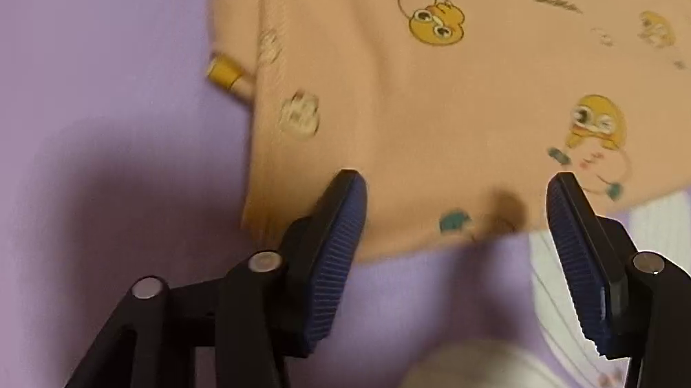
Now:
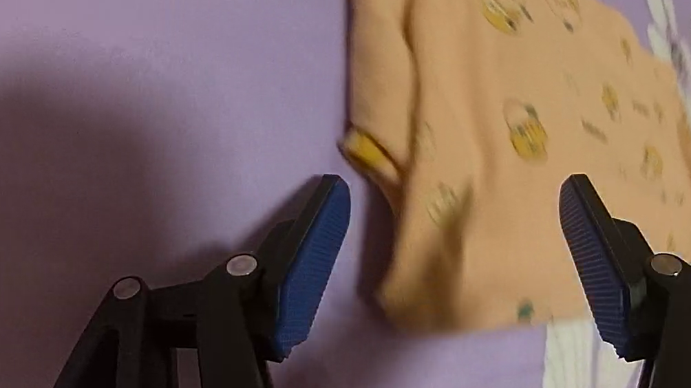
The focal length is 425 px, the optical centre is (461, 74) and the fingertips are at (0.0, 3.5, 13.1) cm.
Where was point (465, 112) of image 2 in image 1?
[342, 7]
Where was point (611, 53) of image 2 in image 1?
out of view
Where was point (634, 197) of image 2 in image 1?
[633, 70]
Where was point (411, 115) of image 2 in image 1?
[259, 27]
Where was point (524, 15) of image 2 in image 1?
out of view
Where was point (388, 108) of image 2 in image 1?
[237, 26]
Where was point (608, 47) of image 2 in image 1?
out of view
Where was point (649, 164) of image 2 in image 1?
[652, 31]
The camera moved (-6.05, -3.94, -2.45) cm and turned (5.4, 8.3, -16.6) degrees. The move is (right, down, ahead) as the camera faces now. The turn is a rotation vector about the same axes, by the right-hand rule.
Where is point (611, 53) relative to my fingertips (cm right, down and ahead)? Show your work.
Same point in image 1: out of view, so can't triangulate
Estimated depth ≈ 30.5 cm
Right of the camera ≈ 11.3 cm
Down from the camera ≈ -1.6 cm
Offset = (right, down, depth) − fingertips = (11.3, -1.6, 30.5) − (0.0, 3.5, 13.1) = (11.3, -5.1, 17.4) cm
Would the fingertips close on that exact spot? no
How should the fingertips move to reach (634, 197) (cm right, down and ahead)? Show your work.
Same point in image 1: (633, 70)
Lens distortion: too large to triangulate
Estimated depth ≈ 25.6 cm
Right of the camera ≈ 11.5 cm
Down from the camera ≈ 8.2 cm
Offset = (right, down, depth) − fingertips = (11.5, 8.2, 25.6) − (0.0, 3.5, 13.1) = (11.5, 4.7, 12.5) cm
Would the fingertips close on that exact spot? no
